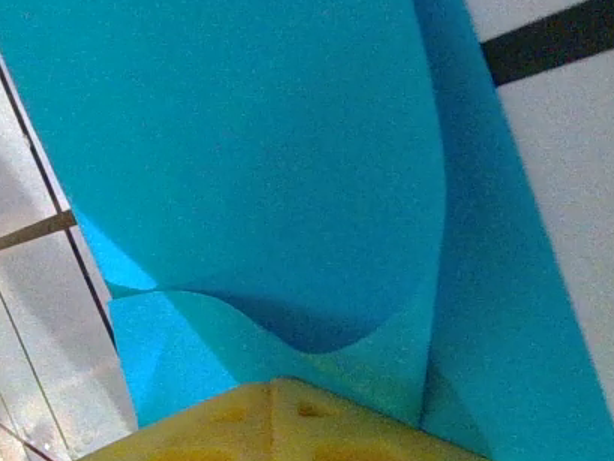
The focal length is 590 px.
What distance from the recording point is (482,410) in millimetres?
67

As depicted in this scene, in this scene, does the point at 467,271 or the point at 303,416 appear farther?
the point at 303,416

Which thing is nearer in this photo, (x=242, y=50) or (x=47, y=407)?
(x=242, y=50)

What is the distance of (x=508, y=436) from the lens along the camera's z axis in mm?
66

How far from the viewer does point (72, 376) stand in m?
0.18

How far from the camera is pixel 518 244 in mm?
55

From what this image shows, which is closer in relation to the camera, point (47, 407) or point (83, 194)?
point (83, 194)

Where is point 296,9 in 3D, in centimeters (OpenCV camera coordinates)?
(-0.1, -2.3, 6.1)

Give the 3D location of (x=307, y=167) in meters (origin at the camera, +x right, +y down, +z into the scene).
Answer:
(0.000, -0.008, 0.070)

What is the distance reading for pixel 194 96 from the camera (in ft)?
0.26

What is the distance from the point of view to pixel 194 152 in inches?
3.35

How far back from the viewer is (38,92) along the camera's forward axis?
11.4cm

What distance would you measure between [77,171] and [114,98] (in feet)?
0.09

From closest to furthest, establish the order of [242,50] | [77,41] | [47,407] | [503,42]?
[503,42], [242,50], [77,41], [47,407]

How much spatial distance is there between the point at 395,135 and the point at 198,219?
41 mm

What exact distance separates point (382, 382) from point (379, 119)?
35 millimetres

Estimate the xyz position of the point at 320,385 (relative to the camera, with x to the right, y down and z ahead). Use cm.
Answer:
(0.2, 2.2, 8.6)

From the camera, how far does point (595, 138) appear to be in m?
0.05

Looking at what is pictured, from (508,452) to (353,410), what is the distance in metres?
0.02

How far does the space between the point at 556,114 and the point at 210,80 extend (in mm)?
43

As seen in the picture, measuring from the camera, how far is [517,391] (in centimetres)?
6.2

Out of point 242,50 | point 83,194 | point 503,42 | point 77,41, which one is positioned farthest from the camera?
point 83,194

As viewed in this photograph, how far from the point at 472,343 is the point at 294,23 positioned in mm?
38
